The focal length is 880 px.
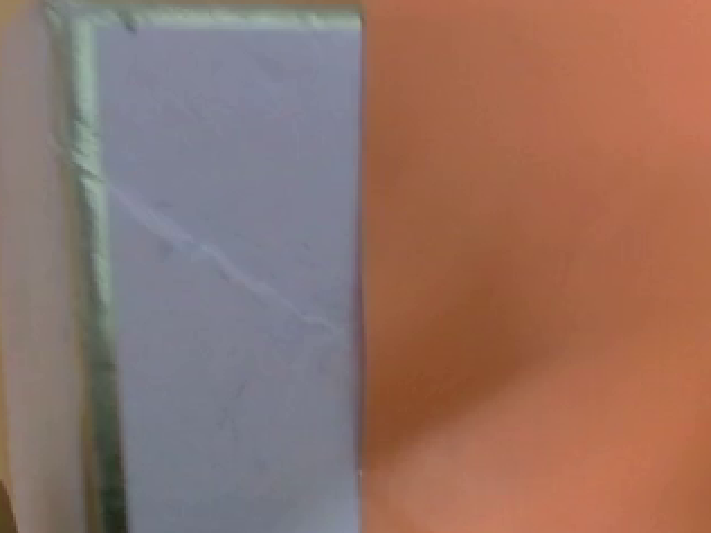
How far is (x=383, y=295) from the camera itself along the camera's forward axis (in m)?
0.100

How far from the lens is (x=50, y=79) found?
0.082 meters

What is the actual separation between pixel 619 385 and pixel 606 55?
0.044 meters

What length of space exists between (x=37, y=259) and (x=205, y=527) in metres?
0.035

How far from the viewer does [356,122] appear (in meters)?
0.095

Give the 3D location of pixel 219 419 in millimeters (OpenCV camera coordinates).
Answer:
(-14, 15, 90)

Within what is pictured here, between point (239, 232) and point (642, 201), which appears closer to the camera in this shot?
point (239, 232)

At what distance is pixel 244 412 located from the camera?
0.300 ft

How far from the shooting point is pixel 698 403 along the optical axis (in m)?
0.124

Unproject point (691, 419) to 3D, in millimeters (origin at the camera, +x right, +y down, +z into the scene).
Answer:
(47, 21, 124)

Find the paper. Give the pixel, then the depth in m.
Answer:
[637,214], 0.117 m

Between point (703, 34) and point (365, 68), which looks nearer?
point (365, 68)

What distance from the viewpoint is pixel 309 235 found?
93mm

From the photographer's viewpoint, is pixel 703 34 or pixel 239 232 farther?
pixel 703 34

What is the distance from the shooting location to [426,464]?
0.105 m

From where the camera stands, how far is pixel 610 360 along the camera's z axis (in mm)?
116

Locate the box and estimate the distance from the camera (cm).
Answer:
(235, 369), 9.0 cm
